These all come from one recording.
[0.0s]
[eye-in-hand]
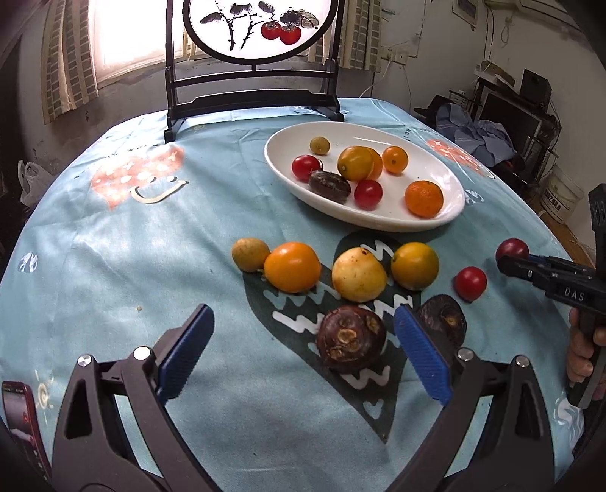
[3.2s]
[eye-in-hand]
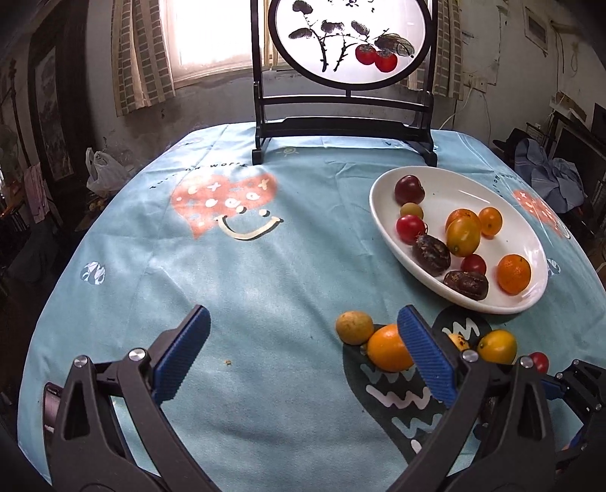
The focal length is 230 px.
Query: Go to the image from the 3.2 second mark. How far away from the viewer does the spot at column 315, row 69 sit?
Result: 35.5 centimetres, roughly.
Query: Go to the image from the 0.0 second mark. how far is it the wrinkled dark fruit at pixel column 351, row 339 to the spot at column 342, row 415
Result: Just about 4.9 centimetres.
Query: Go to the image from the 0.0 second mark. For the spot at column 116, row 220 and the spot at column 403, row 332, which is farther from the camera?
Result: the spot at column 116, row 220
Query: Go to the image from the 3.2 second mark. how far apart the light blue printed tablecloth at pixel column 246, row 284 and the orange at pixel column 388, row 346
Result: I get 13.2 centimetres.
